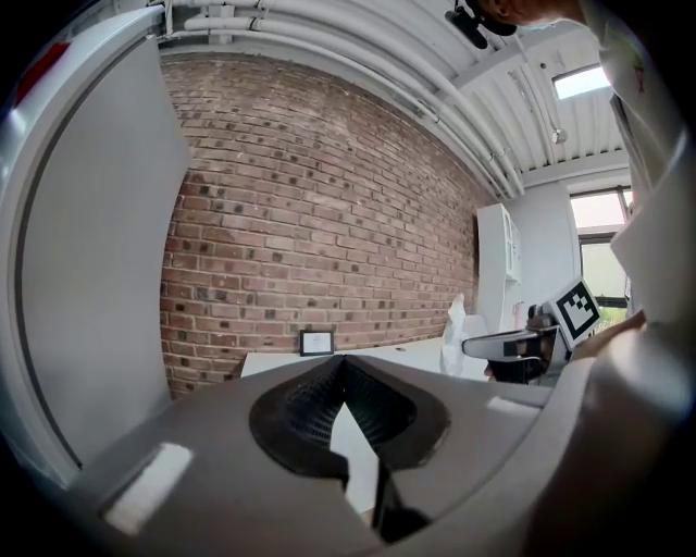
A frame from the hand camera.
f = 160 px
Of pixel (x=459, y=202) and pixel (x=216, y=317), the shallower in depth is pixel (x=216, y=317).
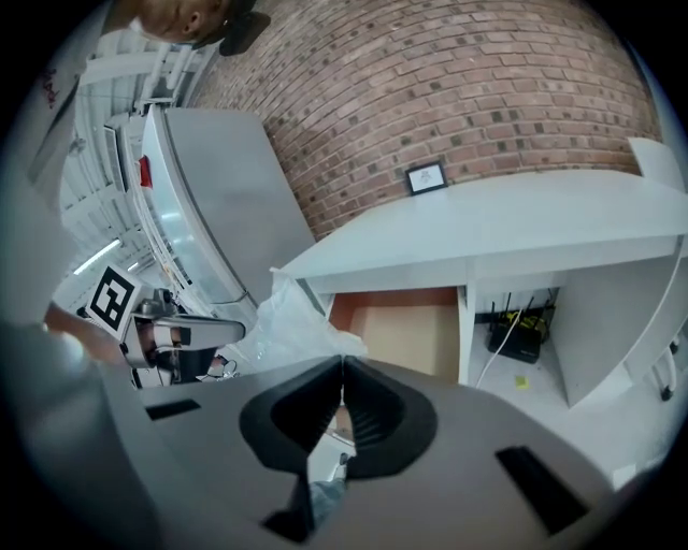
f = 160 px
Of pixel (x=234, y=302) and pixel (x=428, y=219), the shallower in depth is pixel (x=428, y=219).
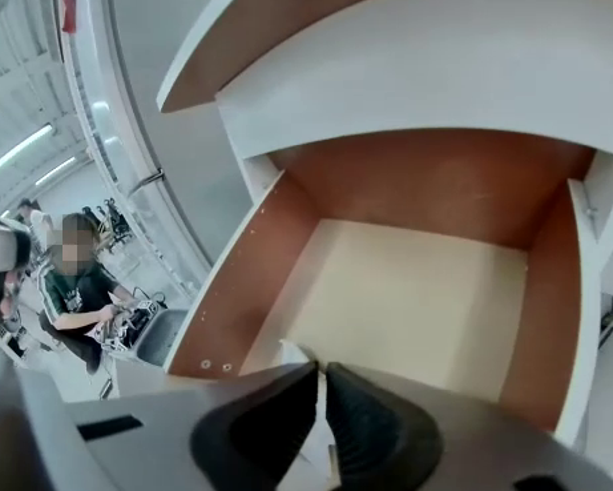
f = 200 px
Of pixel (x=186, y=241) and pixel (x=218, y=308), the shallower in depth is pixel (x=218, y=308).
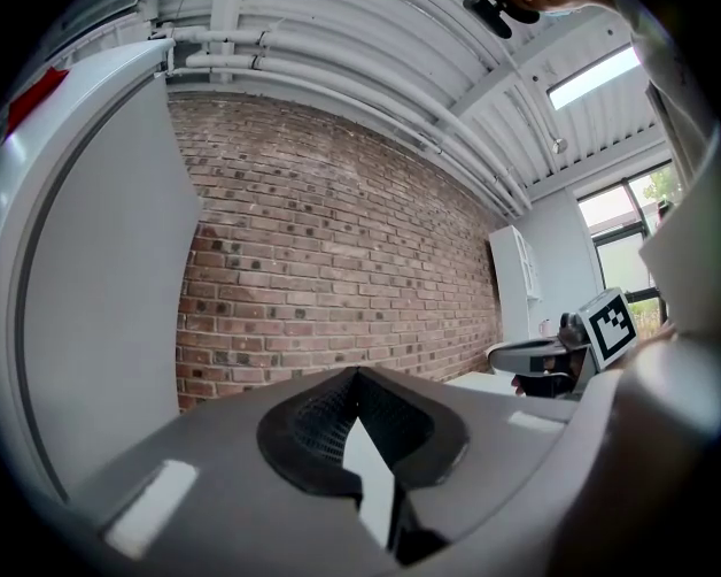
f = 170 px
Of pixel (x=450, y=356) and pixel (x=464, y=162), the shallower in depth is pixel (x=450, y=356).
